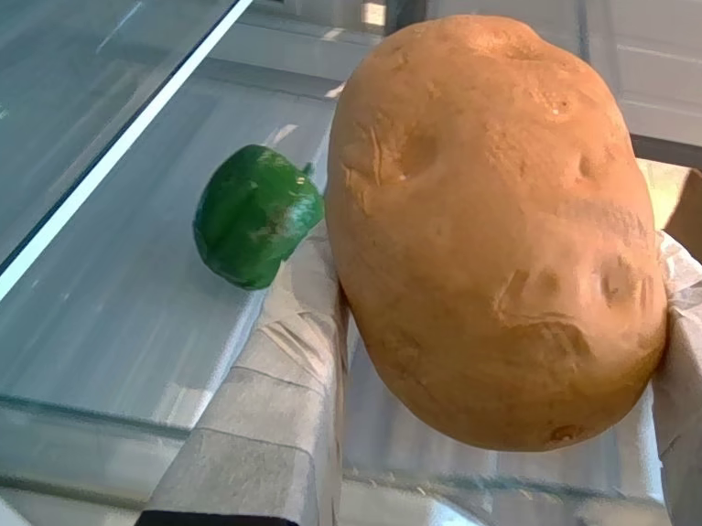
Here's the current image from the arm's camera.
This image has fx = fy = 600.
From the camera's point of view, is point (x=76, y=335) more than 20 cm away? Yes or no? Yes.
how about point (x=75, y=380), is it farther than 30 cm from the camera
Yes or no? Yes.
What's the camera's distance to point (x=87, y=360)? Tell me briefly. The depth of point (x=87, y=360) is 37.2 cm.
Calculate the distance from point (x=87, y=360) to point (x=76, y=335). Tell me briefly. The vector from point (x=87, y=360) to point (x=76, y=335) has a length of 1.8 cm.
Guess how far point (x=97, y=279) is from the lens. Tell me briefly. The distance from the camera to point (x=97, y=279) is 40.2 cm.
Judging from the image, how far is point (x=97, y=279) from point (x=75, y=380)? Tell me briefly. The distance from point (x=97, y=279) to point (x=75, y=380) is 6.7 cm.
